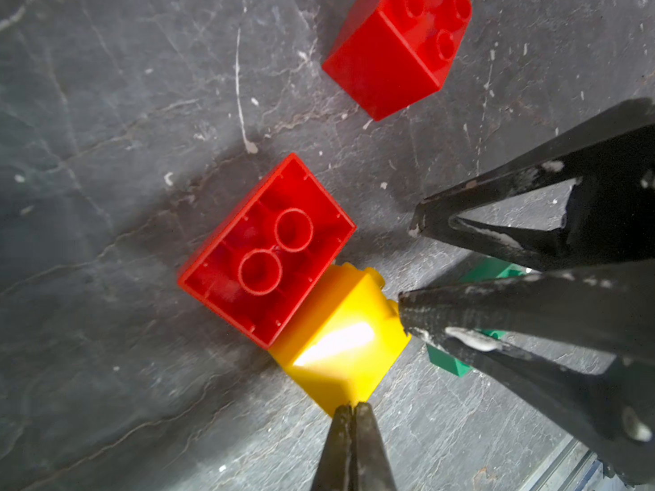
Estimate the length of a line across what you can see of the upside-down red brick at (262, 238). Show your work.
Real size ≈ 3.2 cm
Endpoints: (230, 214), (317, 280)
Apparent size = √((317 - 230)² + (280 - 214)²) = 109 px
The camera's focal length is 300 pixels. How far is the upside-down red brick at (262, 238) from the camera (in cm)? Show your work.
Distance = focal length · real size / apparent size = 300 · 3.2 / 109 = 8.8 cm
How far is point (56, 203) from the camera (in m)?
0.08
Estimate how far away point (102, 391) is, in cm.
8.9
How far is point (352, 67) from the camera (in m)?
0.11
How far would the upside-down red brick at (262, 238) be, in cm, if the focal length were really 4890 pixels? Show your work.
Distance = focal length · real size / apparent size = 4890 · 3.2 / 109 = 143.6 cm
